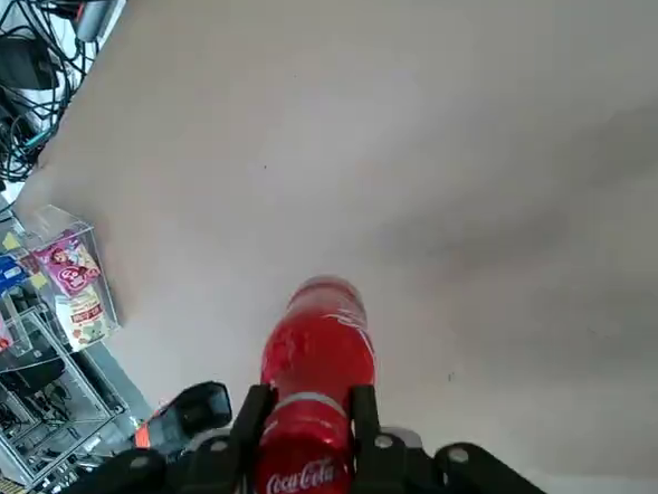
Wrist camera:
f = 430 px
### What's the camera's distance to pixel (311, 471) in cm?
About 11.5cm.

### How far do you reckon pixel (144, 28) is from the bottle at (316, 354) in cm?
About 64.0cm.

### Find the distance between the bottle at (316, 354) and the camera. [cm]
About 16.6cm.

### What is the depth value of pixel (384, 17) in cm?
About 43.8cm.

